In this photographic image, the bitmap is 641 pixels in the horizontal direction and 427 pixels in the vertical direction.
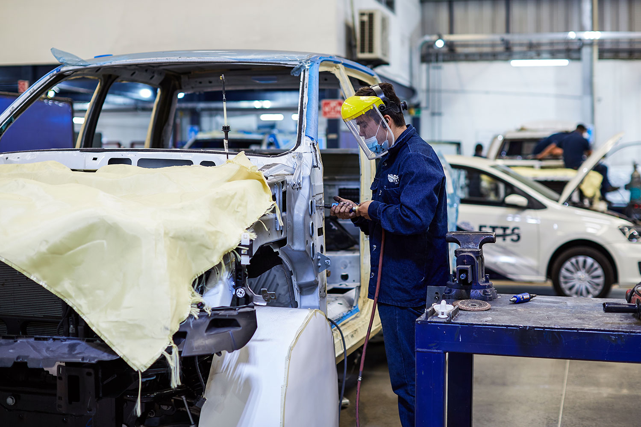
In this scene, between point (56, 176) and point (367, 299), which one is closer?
point (56, 176)

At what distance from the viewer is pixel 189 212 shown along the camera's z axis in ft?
7.09

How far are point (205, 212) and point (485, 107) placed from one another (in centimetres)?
1821

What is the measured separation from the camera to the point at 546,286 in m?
8.49

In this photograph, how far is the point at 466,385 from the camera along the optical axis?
3.28 meters

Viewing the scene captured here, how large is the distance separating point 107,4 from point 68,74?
7691mm

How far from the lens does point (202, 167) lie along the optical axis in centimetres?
272

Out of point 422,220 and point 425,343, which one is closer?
point 425,343

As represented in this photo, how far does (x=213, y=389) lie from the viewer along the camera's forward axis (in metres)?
2.35

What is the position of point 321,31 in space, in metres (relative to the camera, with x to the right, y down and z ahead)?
(0.01, -2.89, 10.00)

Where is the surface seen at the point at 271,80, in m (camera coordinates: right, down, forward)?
(-0.36, -0.97, 4.63)

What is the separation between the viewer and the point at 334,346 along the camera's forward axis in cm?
320

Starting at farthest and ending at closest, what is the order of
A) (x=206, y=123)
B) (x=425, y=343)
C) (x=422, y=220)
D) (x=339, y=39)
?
1. (x=206, y=123)
2. (x=339, y=39)
3. (x=422, y=220)
4. (x=425, y=343)

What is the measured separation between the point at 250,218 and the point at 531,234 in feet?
18.3

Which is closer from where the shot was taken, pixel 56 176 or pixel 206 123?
pixel 56 176

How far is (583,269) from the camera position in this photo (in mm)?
7289

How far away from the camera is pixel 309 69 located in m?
3.54

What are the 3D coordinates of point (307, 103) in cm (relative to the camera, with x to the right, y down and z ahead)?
(-7, -59, 339)

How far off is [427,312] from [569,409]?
2265 millimetres

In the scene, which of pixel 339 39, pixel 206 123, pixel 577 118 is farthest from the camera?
pixel 206 123

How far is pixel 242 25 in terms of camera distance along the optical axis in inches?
406

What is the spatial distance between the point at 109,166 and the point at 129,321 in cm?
112

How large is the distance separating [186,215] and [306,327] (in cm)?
75
